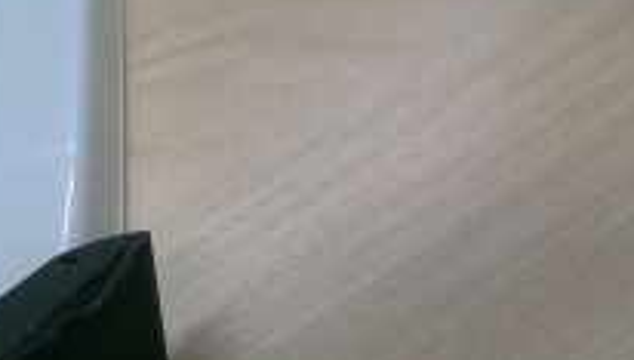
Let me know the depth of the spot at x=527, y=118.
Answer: Approx. 12.1 centimetres
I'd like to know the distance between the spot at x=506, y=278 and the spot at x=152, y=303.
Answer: Approx. 5.5 centimetres
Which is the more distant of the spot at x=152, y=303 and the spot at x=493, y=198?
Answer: The spot at x=493, y=198
